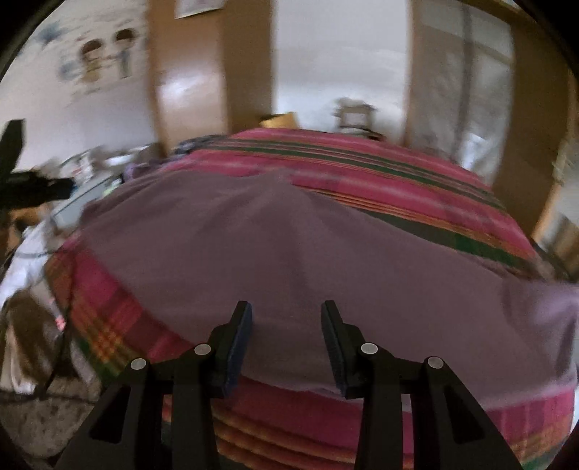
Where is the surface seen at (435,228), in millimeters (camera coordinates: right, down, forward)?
(189, -26, 243)

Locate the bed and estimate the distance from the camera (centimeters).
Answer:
(380,170), 38.3 centimeters

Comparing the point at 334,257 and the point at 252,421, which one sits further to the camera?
the point at 334,257

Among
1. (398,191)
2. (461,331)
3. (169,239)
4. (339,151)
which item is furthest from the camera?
(339,151)

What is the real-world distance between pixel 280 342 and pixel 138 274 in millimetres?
146

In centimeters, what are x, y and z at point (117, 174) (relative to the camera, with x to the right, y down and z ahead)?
(-112.1, -48.8, 108.7)

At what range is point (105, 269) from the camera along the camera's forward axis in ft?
0.605

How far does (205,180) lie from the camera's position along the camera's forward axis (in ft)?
0.997

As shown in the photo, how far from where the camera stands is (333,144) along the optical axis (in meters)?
0.518

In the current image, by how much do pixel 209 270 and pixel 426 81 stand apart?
6.015 ft

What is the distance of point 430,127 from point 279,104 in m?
1.170

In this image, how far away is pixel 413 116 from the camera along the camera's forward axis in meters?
1.075

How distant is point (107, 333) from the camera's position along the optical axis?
0.436 feet

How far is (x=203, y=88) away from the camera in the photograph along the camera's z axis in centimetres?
95.6

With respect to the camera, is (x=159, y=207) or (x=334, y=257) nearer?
(x=334, y=257)

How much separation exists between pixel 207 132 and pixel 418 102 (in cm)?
148.3

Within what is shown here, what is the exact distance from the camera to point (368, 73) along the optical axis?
40.50 inches

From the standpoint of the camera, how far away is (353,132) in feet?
3.868
